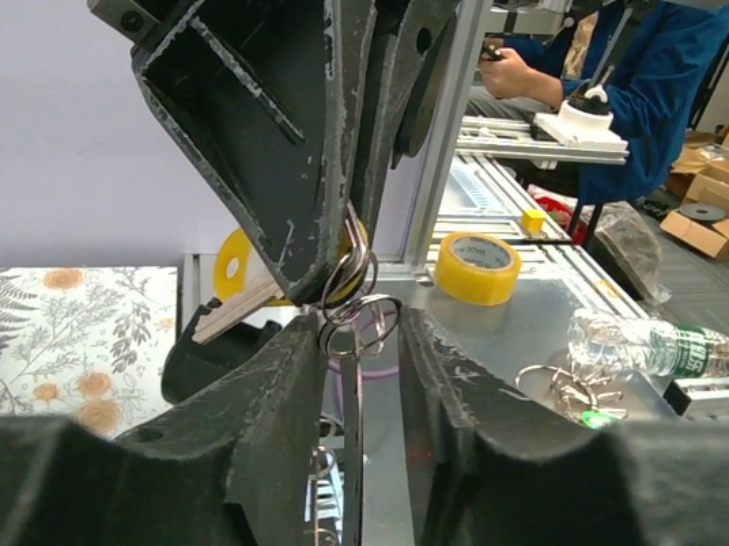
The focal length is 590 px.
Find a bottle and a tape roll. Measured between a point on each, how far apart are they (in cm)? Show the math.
Bottle: at (658, 348), depth: about 65.1 cm
Tape roll: at (479, 265), depth: about 75.7 cm
Gap across the image: about 20.3 cm
Depth gap = 75.7 - 65.1 = 10.6 cm
Distance = sqrt(gap across the image^2 + depth gap^2) = sqrt(20.3^2 + 10.6^2) = 22.9 cm
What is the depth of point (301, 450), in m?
0.096
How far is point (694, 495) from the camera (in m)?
0.031
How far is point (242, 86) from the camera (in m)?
0.155
